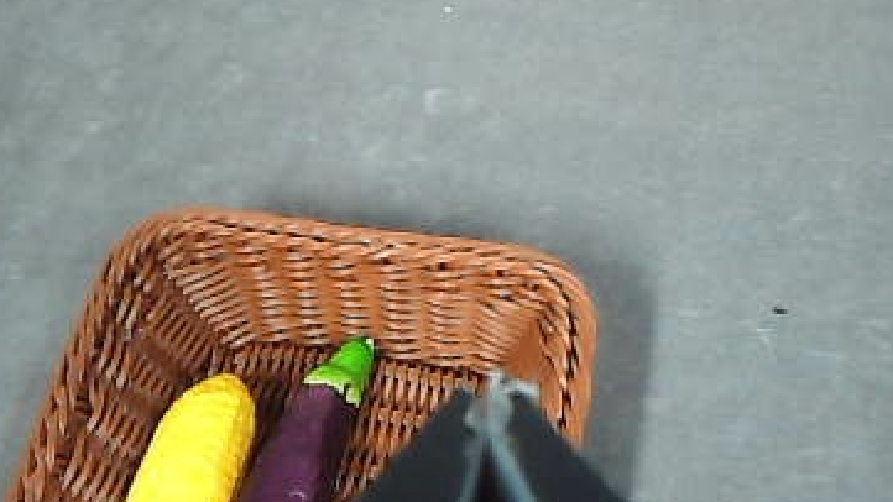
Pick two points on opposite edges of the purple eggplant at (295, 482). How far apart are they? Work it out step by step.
True size ≈ 3.0 cm
Endpoints: (254, 462), (329, 500)
Size in the image = √((329 − 254)² + (500 − 462)²) = 84 px
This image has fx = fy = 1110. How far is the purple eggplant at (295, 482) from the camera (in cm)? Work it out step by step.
Depth = focal length × true size / size in the image = 1110 × 3.0 / 84 = 39.6 cm
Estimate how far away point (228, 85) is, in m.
0.541
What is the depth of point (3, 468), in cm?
45.1
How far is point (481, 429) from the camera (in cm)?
11.4
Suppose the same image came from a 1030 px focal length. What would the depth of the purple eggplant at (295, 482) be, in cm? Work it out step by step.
Depth = focal length × true size / size in the image = 1030 × 3.0 / 84 = 36.8 cm
